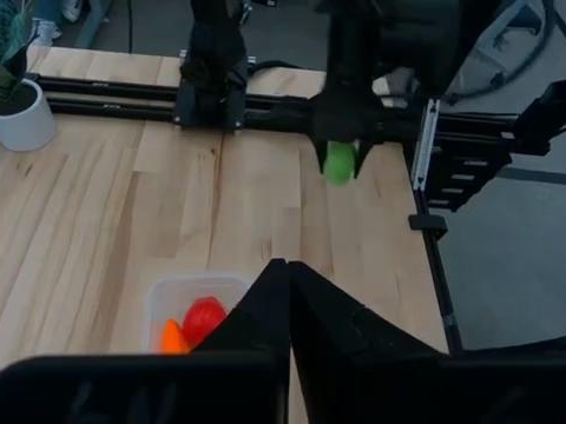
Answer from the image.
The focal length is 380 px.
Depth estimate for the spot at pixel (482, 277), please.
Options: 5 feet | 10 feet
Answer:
5 feet
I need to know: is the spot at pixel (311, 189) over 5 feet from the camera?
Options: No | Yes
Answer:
No
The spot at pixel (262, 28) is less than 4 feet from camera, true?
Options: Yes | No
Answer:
No
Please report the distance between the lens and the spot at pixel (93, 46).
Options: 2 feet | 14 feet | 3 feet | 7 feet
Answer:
7 feet
